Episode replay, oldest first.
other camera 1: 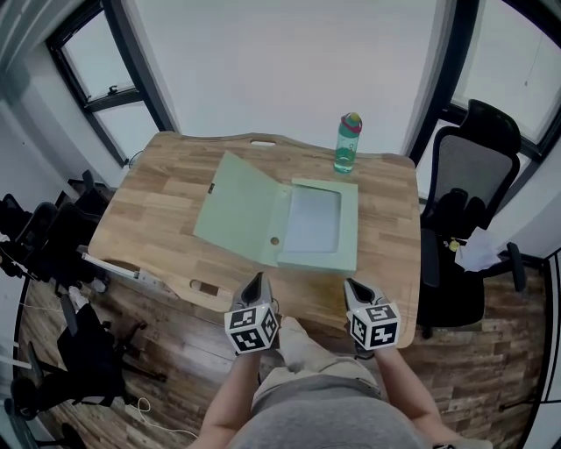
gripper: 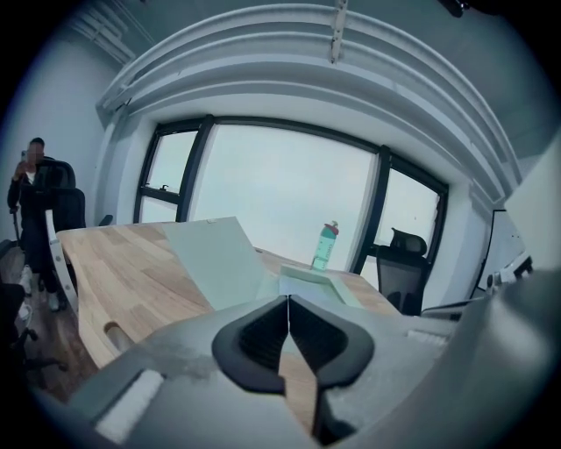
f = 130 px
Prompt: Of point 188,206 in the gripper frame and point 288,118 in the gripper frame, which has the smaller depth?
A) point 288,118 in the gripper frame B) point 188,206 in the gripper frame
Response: A) point 288,118 in the gripper frame

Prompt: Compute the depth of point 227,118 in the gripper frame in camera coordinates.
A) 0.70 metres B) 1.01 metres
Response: B) 1.01 metres

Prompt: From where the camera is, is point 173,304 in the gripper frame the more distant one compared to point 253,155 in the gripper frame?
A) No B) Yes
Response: A) No

